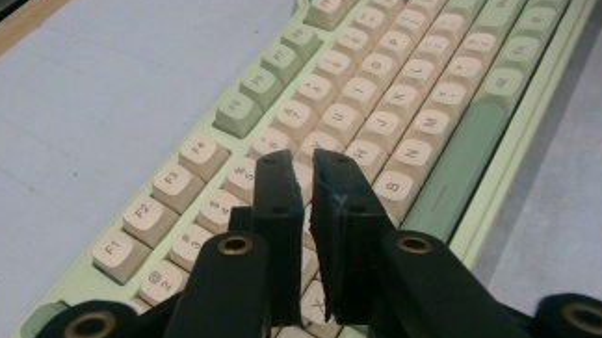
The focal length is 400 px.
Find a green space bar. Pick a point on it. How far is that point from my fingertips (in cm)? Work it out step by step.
Where the fingertips would meet: pixel (298, 194), depth ≈ 10.8 cm
Green space bar: pixel (446, 194), depth ≈ 15.8 cm
Ahead = object depth - fingertip depth = 15.8 - 10.8 = 5.0 cm
Right of the fingertips ≈ 6.0 cm
Down from the fingertips ≈ -0.3 cm
Straight-line distance = √(ahead² + right² + down²) = √(5.0² + 6.0² + (-0.3)²) = 7.8 cm
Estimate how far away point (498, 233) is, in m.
0.17
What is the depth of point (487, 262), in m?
0.17
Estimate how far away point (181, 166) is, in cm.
17.8
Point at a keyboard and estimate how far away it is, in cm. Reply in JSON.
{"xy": [402, 77], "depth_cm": 19.4}
